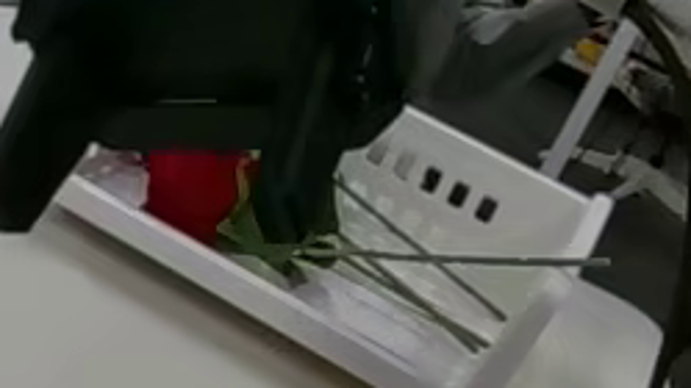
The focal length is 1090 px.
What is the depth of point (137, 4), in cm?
31.4
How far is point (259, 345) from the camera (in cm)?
71.2
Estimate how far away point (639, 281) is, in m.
3.563
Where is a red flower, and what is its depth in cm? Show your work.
Position in the image: (192, 192)
Edges: (144, 165), (234, 203)
Span in pixels = √((234 − 144)² + (203 − 165)²) = 98 px
Real span ≈ 6.6 cm
Distance from the camera = focal length × real span / span in pixels = 1090 × 6.6 / 98 = 73.4 cm
